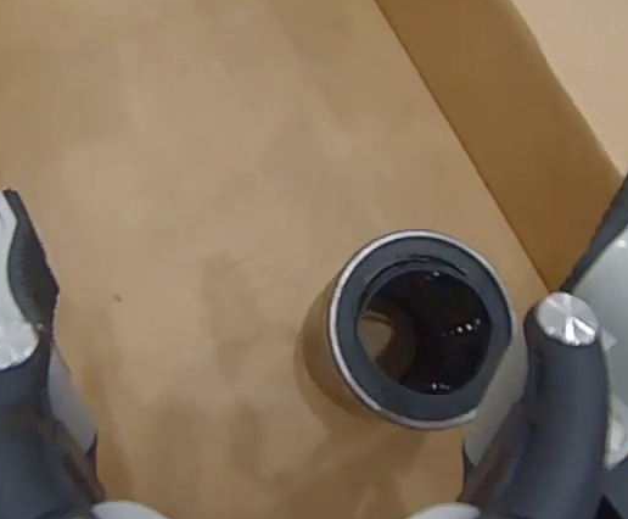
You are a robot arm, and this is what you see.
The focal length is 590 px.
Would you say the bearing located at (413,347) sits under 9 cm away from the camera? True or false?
false
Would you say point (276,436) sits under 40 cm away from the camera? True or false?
true
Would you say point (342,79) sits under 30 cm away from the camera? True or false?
true
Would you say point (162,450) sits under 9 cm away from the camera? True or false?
false
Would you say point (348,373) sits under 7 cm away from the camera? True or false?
false
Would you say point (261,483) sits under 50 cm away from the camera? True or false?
true
